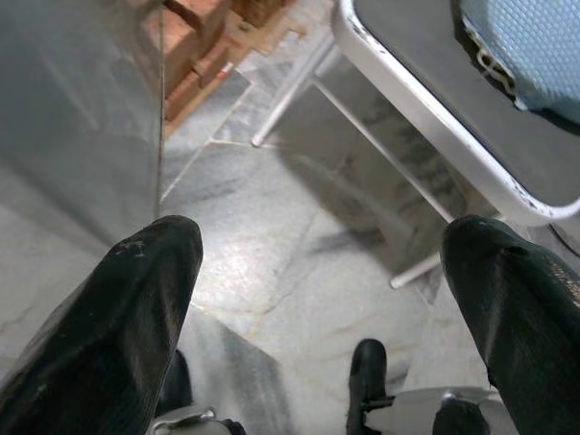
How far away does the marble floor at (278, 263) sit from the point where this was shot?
The camera is 742 millimeters from the marble floor at (278, 263).
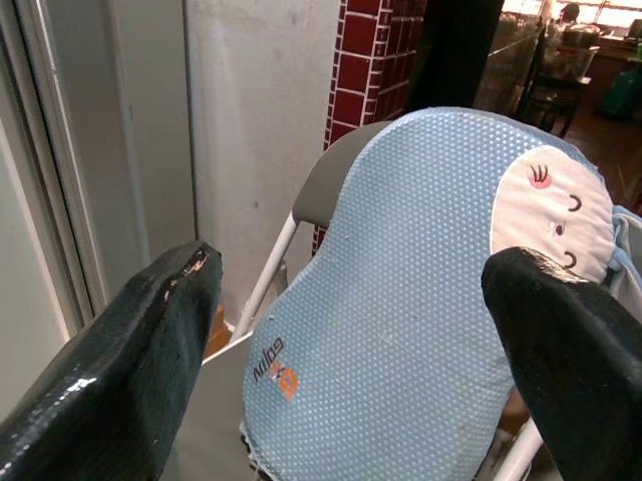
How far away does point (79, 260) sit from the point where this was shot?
The camera is 697 millimeters from point (79, 260).
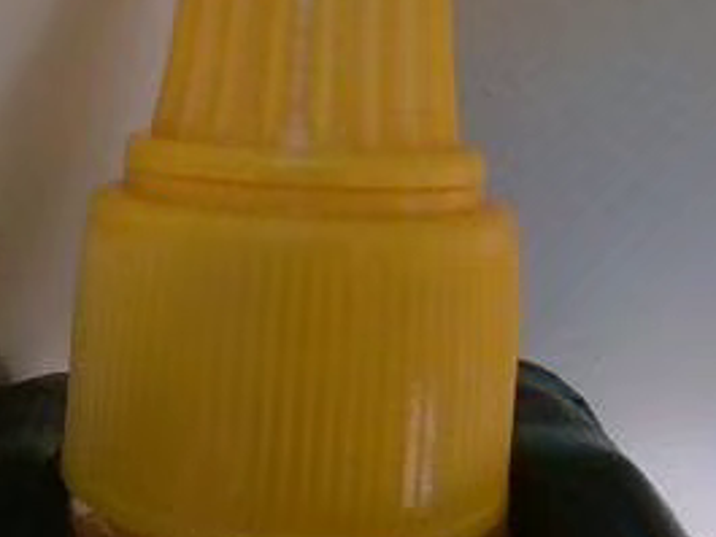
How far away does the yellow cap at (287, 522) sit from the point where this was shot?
The camera is 60 millimeters from the yellow cap at (287, 522).
